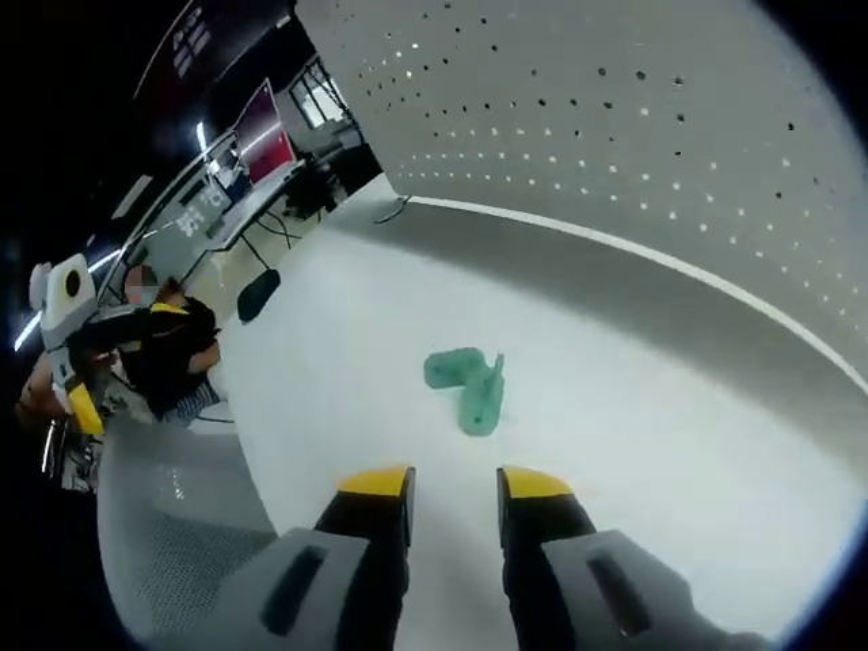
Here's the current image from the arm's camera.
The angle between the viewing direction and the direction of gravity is 43 deg.
